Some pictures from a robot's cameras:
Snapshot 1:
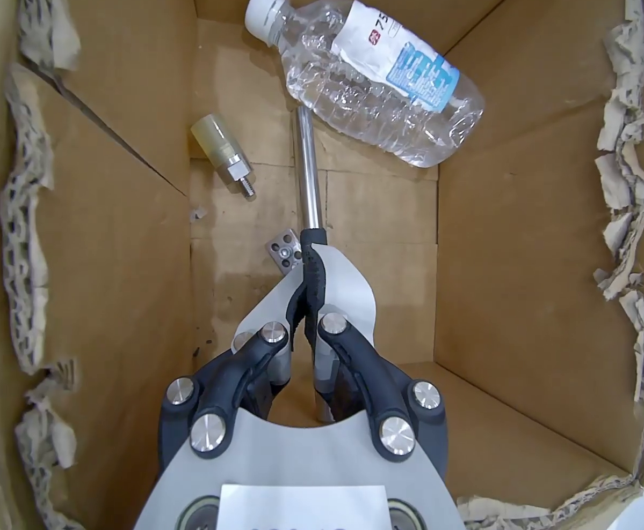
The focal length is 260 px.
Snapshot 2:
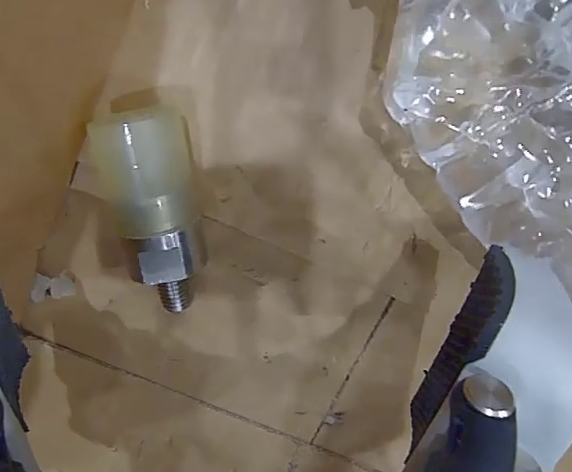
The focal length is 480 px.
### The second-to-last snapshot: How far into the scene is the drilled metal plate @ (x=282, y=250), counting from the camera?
20.0 cm.

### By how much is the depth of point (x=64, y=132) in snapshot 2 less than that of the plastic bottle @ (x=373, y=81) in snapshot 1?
4.6 cm.

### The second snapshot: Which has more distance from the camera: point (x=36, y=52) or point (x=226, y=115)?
Point (x=226, y=115).

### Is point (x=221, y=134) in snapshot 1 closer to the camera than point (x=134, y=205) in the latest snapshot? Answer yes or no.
No.

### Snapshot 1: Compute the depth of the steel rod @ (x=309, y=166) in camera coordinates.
19.3 cm.

